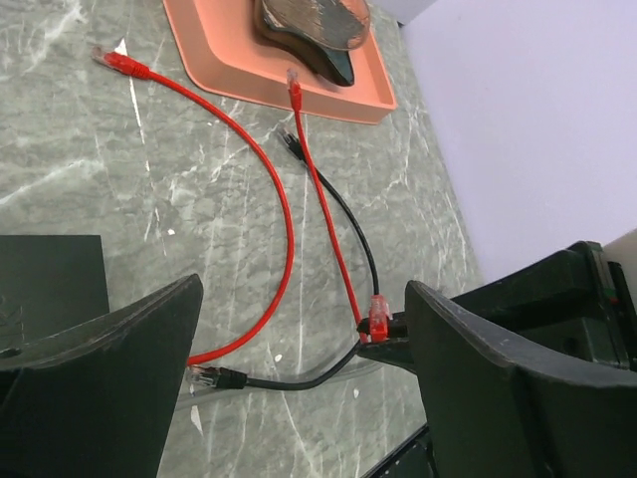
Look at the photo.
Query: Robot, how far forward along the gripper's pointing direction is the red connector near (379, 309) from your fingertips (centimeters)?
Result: 2 cm
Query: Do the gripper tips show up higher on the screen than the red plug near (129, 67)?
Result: no
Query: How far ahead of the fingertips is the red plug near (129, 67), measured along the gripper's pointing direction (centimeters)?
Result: 23 cm
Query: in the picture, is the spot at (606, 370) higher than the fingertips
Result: no
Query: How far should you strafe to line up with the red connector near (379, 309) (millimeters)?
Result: 38 mm to the right
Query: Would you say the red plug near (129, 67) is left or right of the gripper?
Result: left
